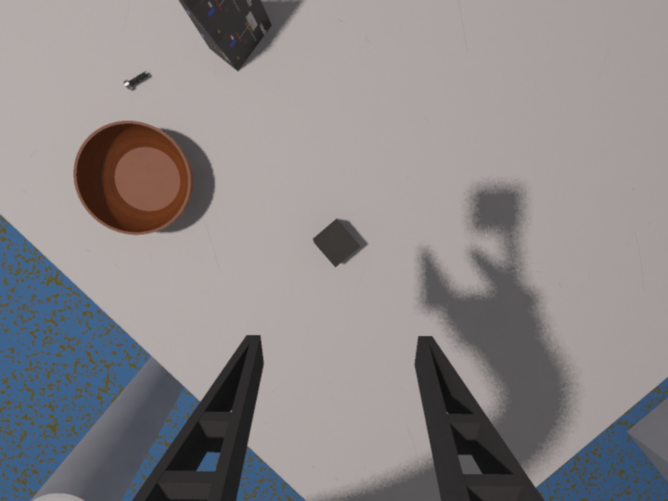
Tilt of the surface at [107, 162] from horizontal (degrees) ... 47
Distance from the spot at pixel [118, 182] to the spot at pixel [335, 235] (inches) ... 9
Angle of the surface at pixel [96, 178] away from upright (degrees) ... 32
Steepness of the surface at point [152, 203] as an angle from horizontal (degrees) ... 0
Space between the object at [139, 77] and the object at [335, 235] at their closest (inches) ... 9
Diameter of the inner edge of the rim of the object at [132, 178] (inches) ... 4
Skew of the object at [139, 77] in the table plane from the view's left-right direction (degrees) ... 30
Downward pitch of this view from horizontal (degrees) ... 80
